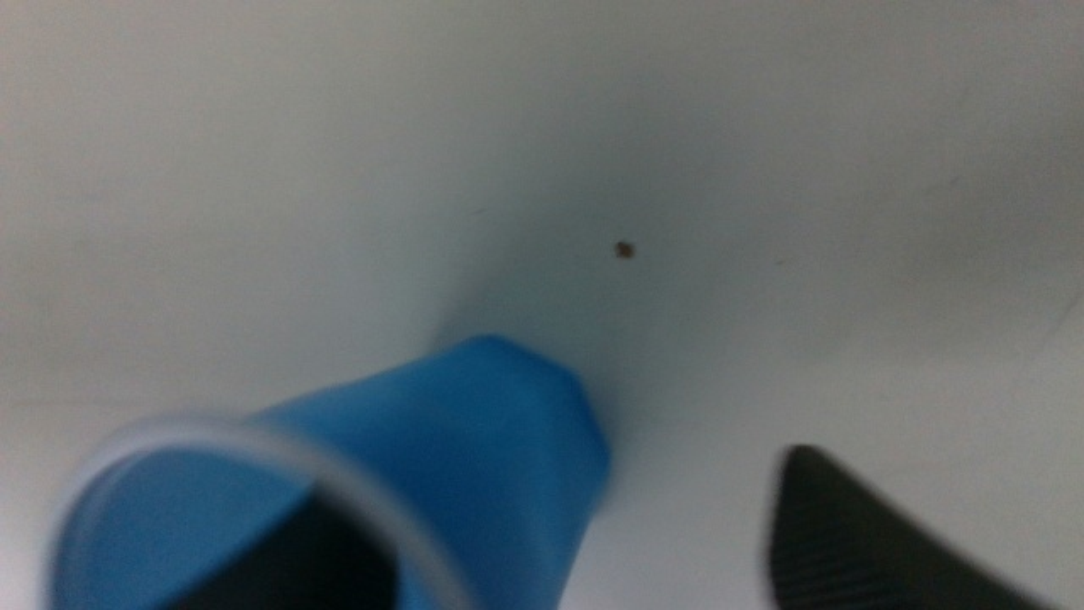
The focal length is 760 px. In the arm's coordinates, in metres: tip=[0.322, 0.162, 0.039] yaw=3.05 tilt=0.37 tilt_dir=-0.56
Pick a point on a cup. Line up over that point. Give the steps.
Cup: at (390, 475)
Where the gripper would land: (633, 433)
Offset right in the image ≈ -0.025 m
Offset up in the image ≈ 0.009 m, after correcting for the viewing angle (in raw pixels, the point is below the landing spot)
Image right, in the arm's axes = (cos(yaw), sin(yaw)) = (cos(3.05), sin(3.05)) = (-0.996, 0.091)
Image up, in the arm's axes = (-sin(yaw), cos(yaw)) = (-0.091, -0.996)
Move = offset right * image right + offset up * image up = -0.025 * (-0.996, 0.091) + 0.009 * (-0.091, -0.996) = (0.024, -0.011) m
New position = tip + move = (0.322, 0.162) + (0.024, -0.011) = (0.346, 0.151) m
Distance to move = sqrt(0.024^2 + (-0.011)^2) = 0.026 m
Already lined up (within 0.02 m)? 0.026 >= 0.02, so no
